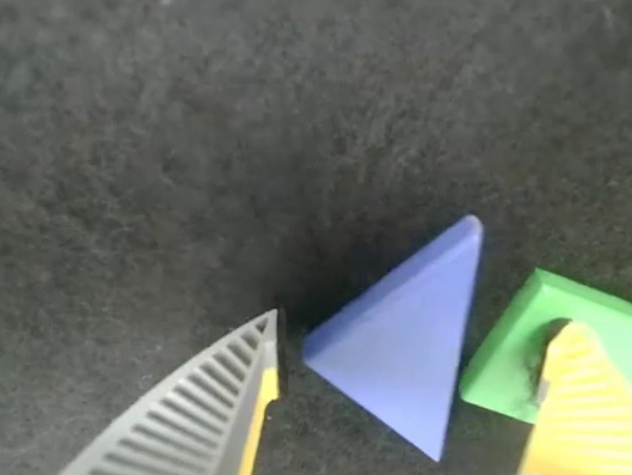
I need the actual distance from the point at (570,253) to the point at (511,25), not the on-screen one. Give it in m. Tell me briefly. -> ~0.045m
How far is the point at (495,187) from me, looking through this camera in m? Tell me briefly. -> 0.097m.
Camera distance of the point at (511,25) in m? Tell me briefly. -> 0.084m.
At what distance from the camera does the point at (582,209) appear in m? Tell me briefly. -> 0.100m, roughly.
What is the distance between the camera and the point at (570,253) in m? Tell me briefly. -> Roughly 0.105m.
